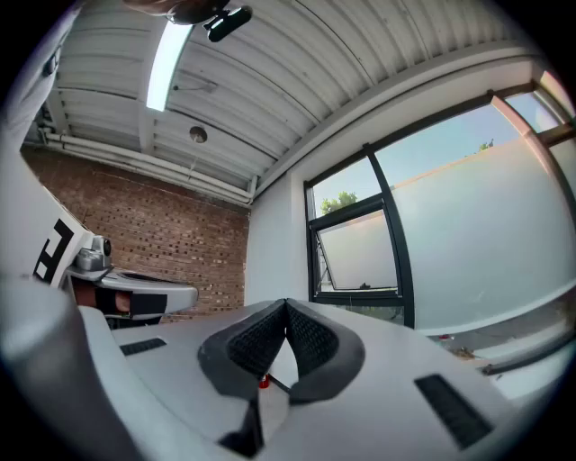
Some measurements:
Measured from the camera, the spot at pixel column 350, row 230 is 1.37 m away.
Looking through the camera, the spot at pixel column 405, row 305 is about 0.71 m away.
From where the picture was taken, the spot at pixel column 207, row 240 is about 1.83 m away.
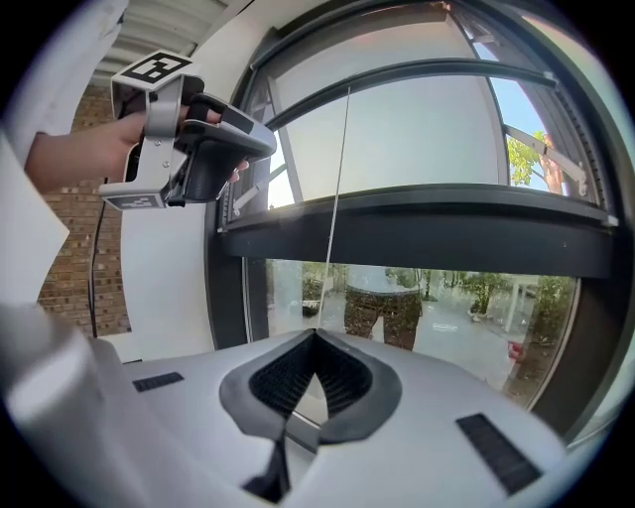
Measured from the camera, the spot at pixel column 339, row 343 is 0.09 m away.
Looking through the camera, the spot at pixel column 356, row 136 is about 0.44 m away.
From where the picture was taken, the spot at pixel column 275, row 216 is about 0.26 m away.
